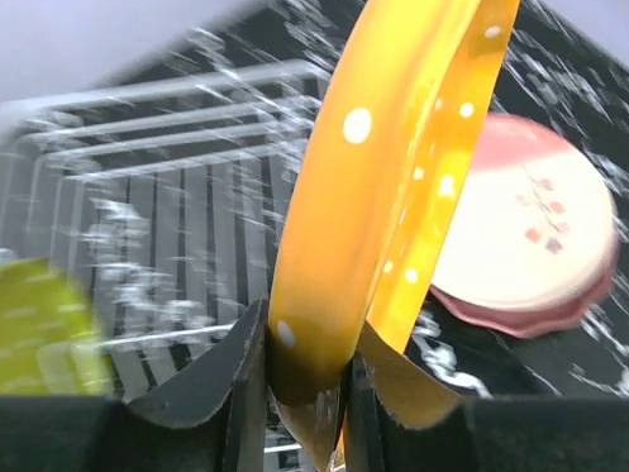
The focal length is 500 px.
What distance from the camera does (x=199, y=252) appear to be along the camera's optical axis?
509 mm

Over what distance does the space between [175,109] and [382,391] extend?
1.869 ft

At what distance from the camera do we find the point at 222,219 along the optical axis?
52.3cm

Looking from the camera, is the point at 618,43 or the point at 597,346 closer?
the point at 597,346

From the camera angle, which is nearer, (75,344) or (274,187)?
(75,344)

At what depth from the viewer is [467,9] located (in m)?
0.093

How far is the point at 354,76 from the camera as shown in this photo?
92 mm

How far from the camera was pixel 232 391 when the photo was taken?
78 millimetres

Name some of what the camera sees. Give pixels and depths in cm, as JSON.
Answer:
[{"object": "maroon plate", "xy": [529, 316], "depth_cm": 43.1}]

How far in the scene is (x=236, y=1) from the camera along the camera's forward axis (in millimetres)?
649

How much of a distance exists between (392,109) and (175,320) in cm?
43.2

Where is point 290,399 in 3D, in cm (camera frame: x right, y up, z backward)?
(-0.6, -3.9, -11.8)

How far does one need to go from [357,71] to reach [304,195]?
25 millimetres

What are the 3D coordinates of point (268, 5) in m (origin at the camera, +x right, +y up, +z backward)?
(-0.060, 0.303, -0.654)

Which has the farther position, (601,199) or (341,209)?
(601,199)

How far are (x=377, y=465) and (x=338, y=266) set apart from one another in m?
0.042

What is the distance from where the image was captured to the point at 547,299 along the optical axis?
427 mm

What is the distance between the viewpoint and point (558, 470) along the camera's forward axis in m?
0.031
